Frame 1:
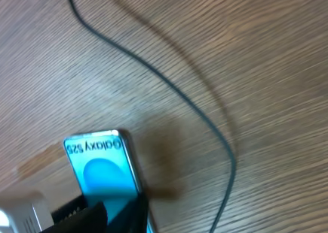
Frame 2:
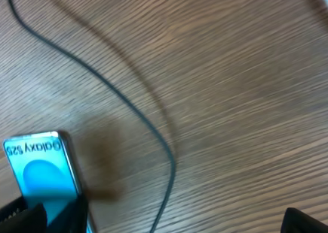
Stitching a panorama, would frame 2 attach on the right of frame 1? Yes.
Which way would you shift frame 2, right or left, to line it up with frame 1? Right.
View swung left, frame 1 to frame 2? No.
